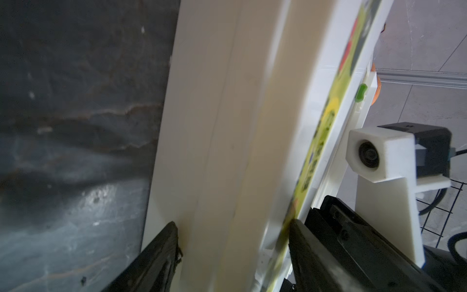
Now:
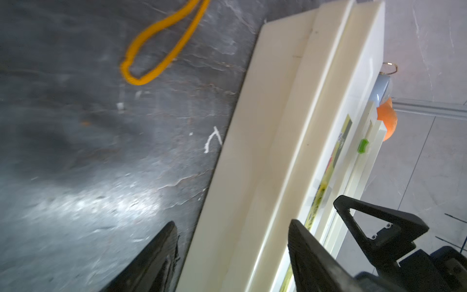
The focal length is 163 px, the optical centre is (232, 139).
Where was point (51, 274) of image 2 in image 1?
out of view
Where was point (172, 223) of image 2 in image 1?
on the gripper
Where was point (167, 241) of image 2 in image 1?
on the gripper
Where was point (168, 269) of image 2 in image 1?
on the gripper
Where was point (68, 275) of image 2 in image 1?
out of view
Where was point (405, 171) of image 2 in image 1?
hidden
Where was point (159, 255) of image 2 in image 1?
on the gripper
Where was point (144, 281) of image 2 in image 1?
on the gripper
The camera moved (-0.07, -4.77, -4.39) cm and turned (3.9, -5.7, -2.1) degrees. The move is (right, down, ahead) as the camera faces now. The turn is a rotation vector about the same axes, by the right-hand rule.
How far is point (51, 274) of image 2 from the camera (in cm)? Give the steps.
In image 1: out of view, so can't triangulate
Depth ≈ 10.1 cm
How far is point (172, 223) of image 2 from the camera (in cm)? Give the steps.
In image 1: it moves with the camera, so can't triangulate
Depth ≈ 9.2 cm
